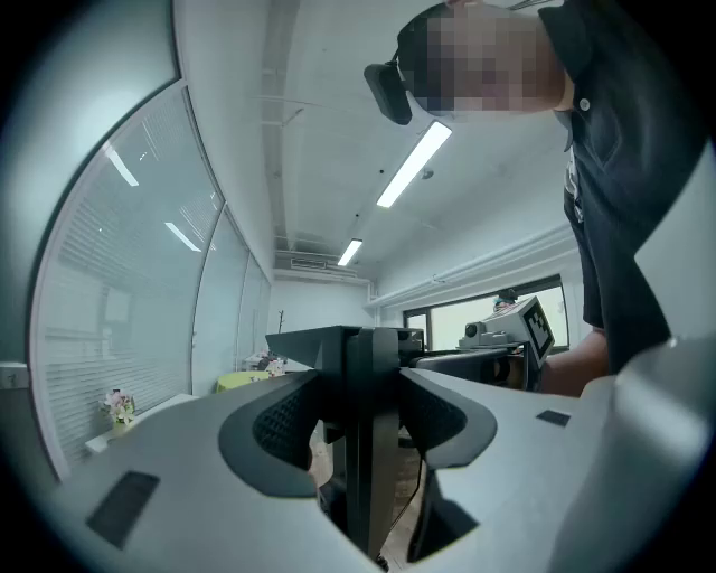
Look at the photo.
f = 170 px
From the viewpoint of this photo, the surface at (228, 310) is 1.61 meters away.
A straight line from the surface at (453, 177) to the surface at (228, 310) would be 3.34 meters long.
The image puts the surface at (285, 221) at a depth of 2.92 meters.
